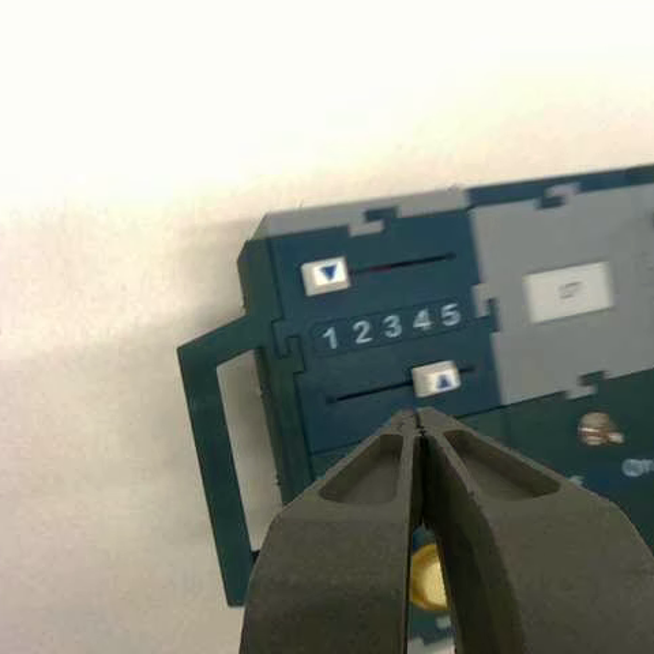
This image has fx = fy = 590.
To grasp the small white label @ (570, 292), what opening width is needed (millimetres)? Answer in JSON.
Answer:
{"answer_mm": 25}
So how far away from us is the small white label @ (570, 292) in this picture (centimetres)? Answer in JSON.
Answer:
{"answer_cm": 30.4}
